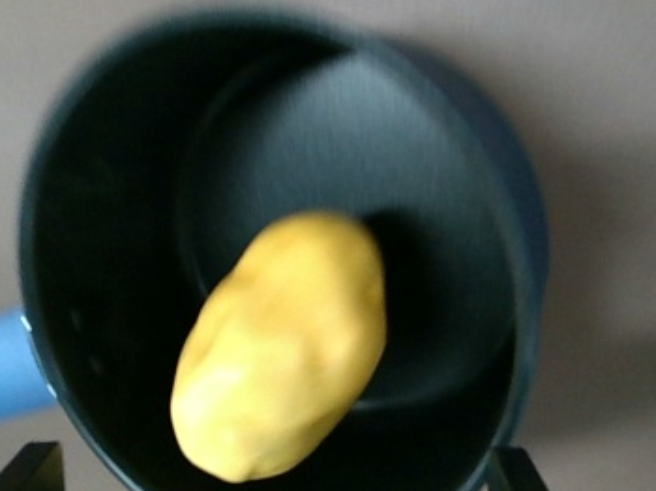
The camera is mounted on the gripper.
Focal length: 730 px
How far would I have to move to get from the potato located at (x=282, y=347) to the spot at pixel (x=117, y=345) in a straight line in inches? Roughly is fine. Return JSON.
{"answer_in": 3}
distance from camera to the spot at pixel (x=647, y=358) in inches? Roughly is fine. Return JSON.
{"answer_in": 10}
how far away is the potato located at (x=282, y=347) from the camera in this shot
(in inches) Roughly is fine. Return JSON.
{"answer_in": 8}
